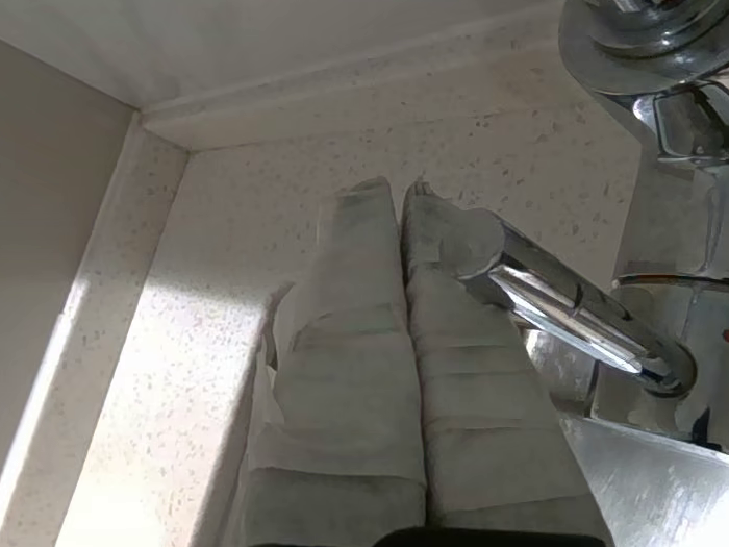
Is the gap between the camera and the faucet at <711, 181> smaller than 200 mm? Yes
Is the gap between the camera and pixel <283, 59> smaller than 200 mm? No
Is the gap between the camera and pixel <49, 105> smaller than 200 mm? No
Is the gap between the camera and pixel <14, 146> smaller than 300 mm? No
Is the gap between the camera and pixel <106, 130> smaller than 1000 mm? Yes
